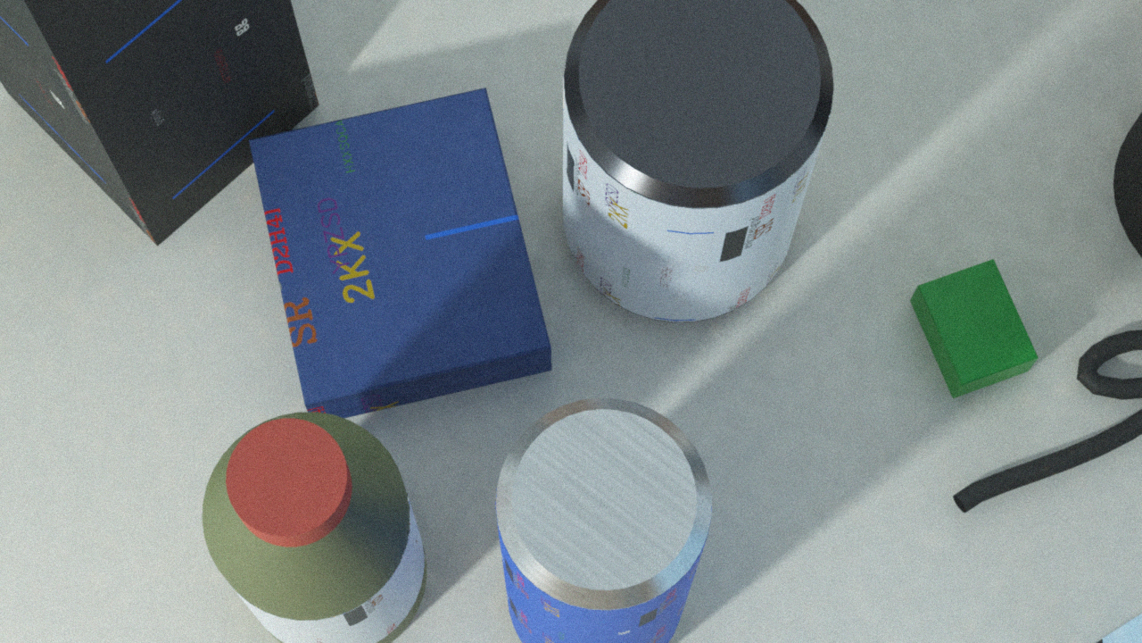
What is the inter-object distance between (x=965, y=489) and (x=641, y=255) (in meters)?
0.128

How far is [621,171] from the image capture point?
55.9 centimetres

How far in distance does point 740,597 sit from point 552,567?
14.7cm

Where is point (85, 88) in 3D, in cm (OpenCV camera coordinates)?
(-12.9, -6.2, 55.4)

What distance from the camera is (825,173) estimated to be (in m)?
0.676

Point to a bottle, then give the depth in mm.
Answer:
[316,531], 515 mm

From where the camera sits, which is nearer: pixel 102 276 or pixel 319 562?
pixel 319 562

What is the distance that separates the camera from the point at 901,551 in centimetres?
63.8

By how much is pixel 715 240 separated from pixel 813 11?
14.1 centimetres

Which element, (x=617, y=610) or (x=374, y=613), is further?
(x=374, y=613)

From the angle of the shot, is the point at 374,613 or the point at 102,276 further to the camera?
the point at 102,276

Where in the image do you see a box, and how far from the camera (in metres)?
[400, 255], 0.639 metres

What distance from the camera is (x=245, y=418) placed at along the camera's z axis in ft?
2.132

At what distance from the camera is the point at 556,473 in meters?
0.507

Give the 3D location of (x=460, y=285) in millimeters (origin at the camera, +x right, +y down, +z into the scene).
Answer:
(-34, -11, 637)

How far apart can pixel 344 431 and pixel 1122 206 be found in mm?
272

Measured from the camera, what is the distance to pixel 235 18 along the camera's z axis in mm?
590

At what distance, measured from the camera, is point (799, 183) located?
22.82 inches

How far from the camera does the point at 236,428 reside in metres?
0.649
